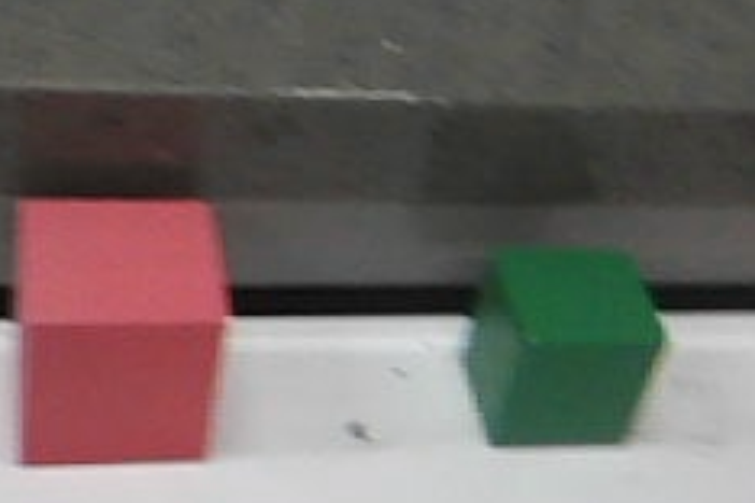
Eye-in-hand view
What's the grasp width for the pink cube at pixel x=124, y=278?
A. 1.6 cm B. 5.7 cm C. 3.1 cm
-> B
